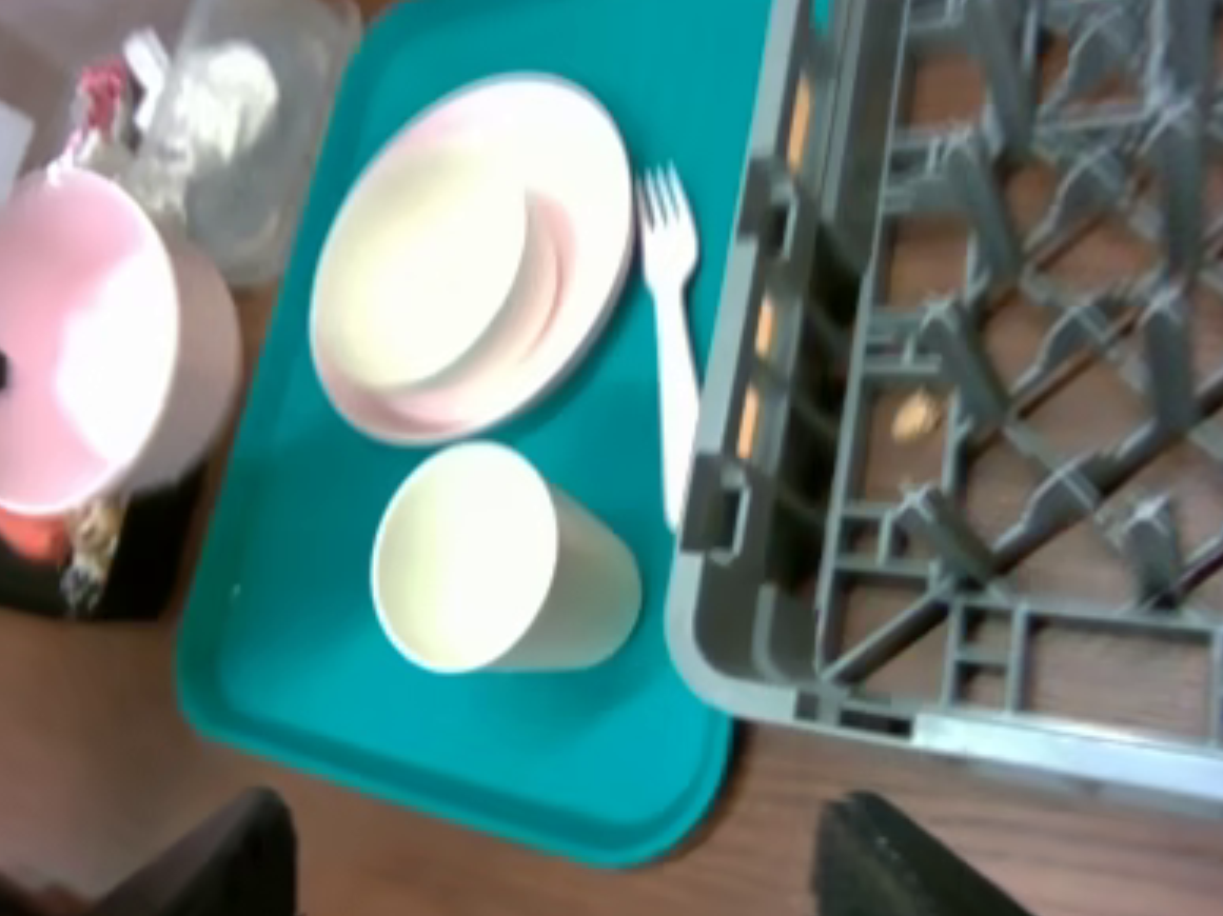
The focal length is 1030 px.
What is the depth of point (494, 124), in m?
0.49
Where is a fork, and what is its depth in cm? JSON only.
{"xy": [665, 203], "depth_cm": 44.1}
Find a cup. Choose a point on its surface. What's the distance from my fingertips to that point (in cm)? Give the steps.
Where the fingertips would meet: pixel (551, 841), depth: about 9.5 cm
Cup: pixel (504, 566), depth: about 33.7 cm
Forward = object depth - fingertip depth = 33.7 - 9.5 = 24.2 cm
Right of the fingertips: about -1.6 cm
Down from the fingertips: about -0.2 cm
Straight-line distance = sqrt(forward^2 + right^2 + down^2) = sqrt(24.2^2 + (-1.6)^2 + (-0.2)^2) = 24.3 cm
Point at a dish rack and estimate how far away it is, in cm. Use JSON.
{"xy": [1170, 390], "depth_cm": 27.7}
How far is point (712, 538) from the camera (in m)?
0.29
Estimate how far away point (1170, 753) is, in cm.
21.0
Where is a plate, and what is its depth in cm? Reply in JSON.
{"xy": [523, 118], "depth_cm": 48.5}
